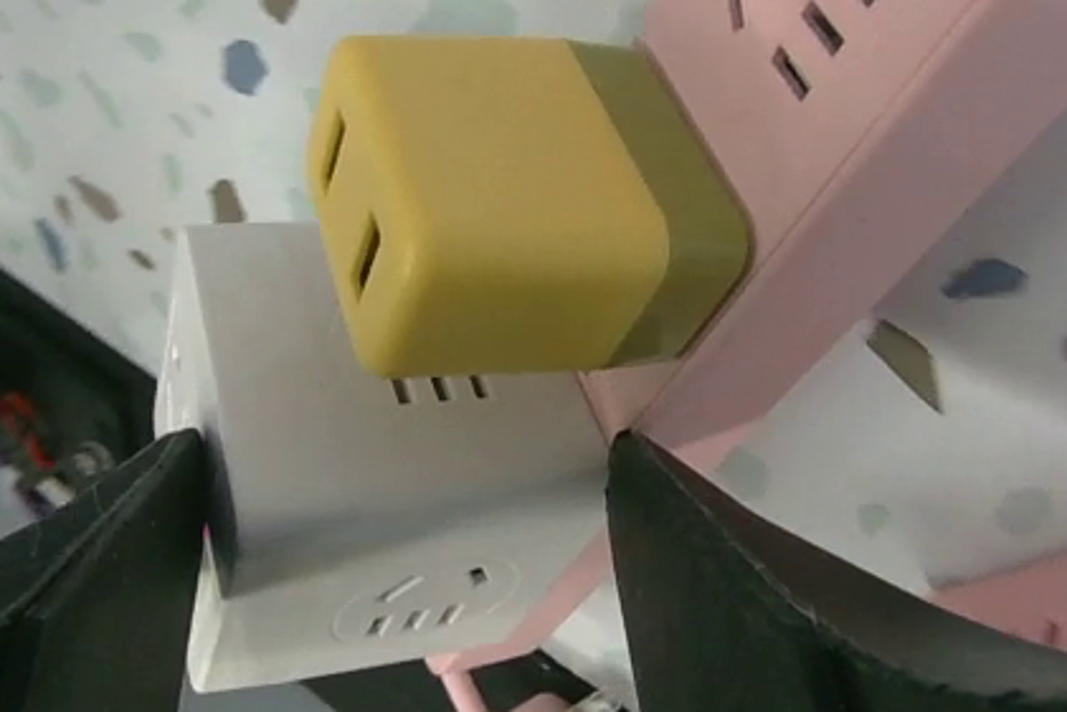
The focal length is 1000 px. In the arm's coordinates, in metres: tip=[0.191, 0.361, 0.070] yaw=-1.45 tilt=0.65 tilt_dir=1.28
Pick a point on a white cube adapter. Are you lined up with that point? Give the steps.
White cube adapter: pixel (376, 523)
Spot straight below the gripper: (411, 454)
Offset right in the image ≈ 0.006 m, ignoring height (the point only appears left of the landing spot because of the viewpoint)
Offset up in the image ≈ 0.003 m
Image right, in the arm's axes = (cos(yaw), sin(yaw)) = (cos(-1.45), sin(-1.45)) = (0.121, -0.993)
Image up, in the arm's axes = (-sin(yaw), cos(yaw)) = (0.993, 0.121)
Move = offset right * image right + offset up * image up = 0.006 * (0.121, -0.993) + 0.003 * (0.993, 0.121) = (0.004, -0.006) m
New position = tip + move = (0.191, 0.361) + (0.004, -0.006) = (0.195, 0.355) m
Length of the move = sqrt(0.004^2 + (-0.006)^2) = 0.007 m
Lined up (within 0.02 m)? 0.007 < 0.02, so yes
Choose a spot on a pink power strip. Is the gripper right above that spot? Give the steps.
Pink power strip: pixel (908, 41)
Spot straight below the gripper: (411, 454)
Offset right in the image ≈ 0.048 m
Offset up in the image ≈ 0.067 m
Image right, in the arm's axes = (cos(yaw), sin(yaw)) = (cos(-1.45), sin(-1.45)) = (0.121, -0.993)
Image up, in the arm's axes = (-sin(yaw), cos(yaw)) = (0.993, 0.121)
Move = offset right * image right + offset up * image up = 0.048 * (0.121, -0.993) + 0.067 * (0.993, 0.121) = (0.072, -0.040) m
New position = tip + move = (0.191, 0.361) + (0.072, -0.040) = (0.263, 0.321) m
Length of the move = sqrt(0.072^2 + (-0.040)^2) = 0.082 m
Lined up (within 0.02 m)? 0.082 >= 0.02, so no
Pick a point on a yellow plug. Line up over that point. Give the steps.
Yellow plug: pixel (503, 206)
Spot straight below the gripper: (411, 454)
Offset right in the image ≈ 0.016 m
Offset up in the image ≈ 0.048 m
Image right, in the arm's axes = (cos(yaw), sin(yaw)) = (cos(-1.45), sin(-1.45)) = (0.121, -0.993)
Image up, in the arm's axes = (-sin(yaw), cos(yaw)) = (0.993, 0.121)
Move = offset right * image right + offset up * image up = 0.016 * (0.121, -0.993) + 0.048 * (0.993, 0.121) = (0.050, -0.010) m
New position = tip + move = (0.191, 0.361) + (0.050, -0.010) = (0.241, 0.351) m
Length of the move = sqrt(0.050^2 + (-0.010)^2) = 0.051 m
Already lined up (within 0.02 m)? 0.051 >= 0.02, so no
